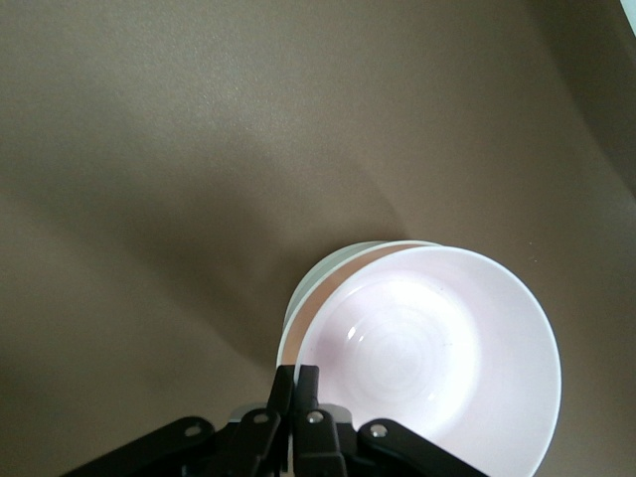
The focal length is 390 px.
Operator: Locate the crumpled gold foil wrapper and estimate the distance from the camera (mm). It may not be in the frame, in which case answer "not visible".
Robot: not visible
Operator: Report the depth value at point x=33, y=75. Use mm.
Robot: 154
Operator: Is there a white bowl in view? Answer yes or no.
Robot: yes
